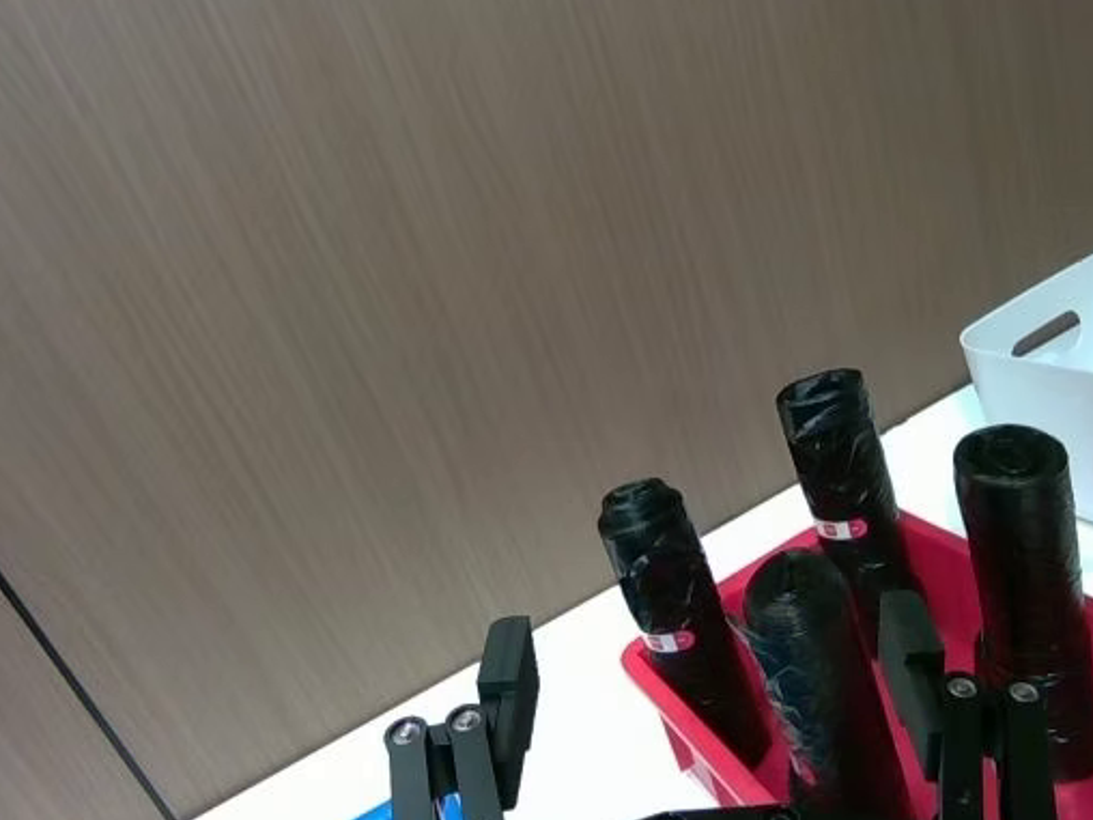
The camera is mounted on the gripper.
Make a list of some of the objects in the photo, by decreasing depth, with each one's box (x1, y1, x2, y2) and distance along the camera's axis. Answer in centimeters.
- black plastic roll: [777, 368, 917, 652]; 42.2 cm
- black plastic roll: [598, 478, 770, 764]; 38.4 cm

